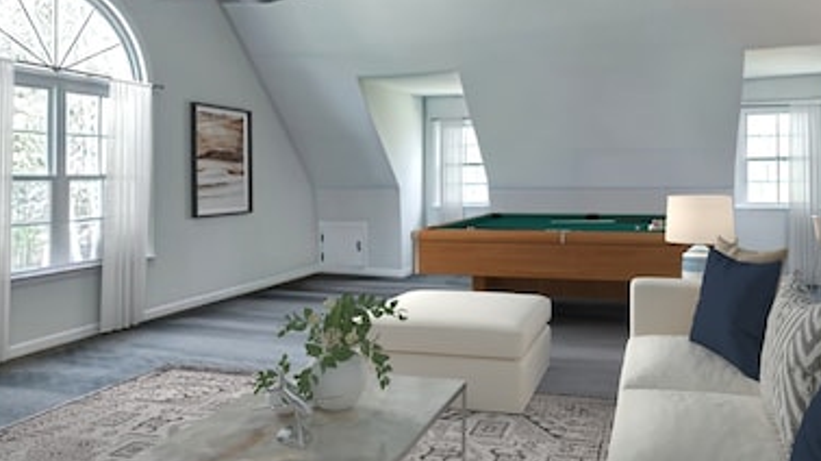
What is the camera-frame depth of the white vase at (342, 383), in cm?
236.3
